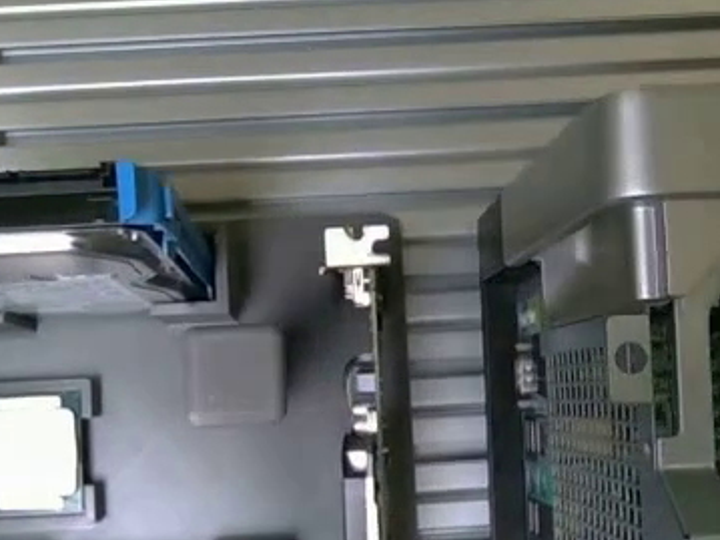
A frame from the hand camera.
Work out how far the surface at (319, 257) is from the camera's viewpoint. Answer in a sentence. By my estimate, the surface at (319, 257) is 36.8cm from the camera.
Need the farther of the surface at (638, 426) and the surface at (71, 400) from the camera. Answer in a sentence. Between the surface at (638, 426) and the surface at (71, 400), the object deeper in the scene is the surface at (71, 400).
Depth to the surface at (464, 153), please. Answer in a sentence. The surface at (464, 153) appears at a camera distance of 38.9cm.
